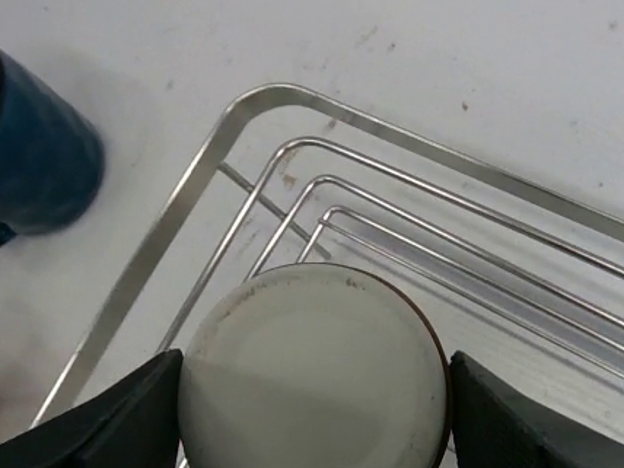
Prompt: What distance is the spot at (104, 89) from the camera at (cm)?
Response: Its depth is about 36.7 centimeters.

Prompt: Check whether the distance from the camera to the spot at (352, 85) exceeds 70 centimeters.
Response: no

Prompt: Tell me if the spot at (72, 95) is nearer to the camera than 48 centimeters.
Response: yes

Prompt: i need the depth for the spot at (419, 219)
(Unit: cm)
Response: Estimated at 28.9 centimeters.

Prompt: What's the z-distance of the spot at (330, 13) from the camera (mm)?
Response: The camera is 338 millimeters from the spot at (330, 13).

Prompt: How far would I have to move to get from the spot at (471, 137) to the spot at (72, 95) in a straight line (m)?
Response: About 0.248 meters apart.

